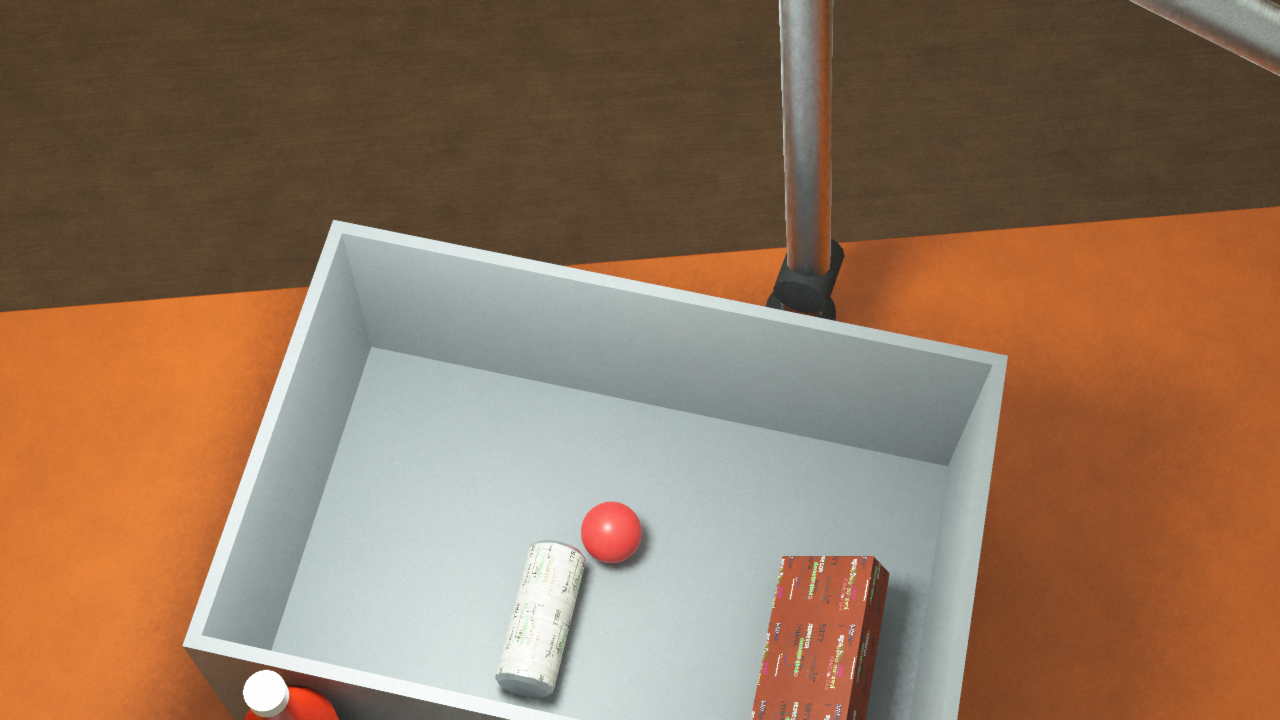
The distance between the lens and the can located at (540,619) is 1.54 m.
The actual distance between the can located at (540,619) and the spot at (339,525) is close to 0.23 m.
Looking through the camera, the ball located at (611,532) is about 1.58 m away.
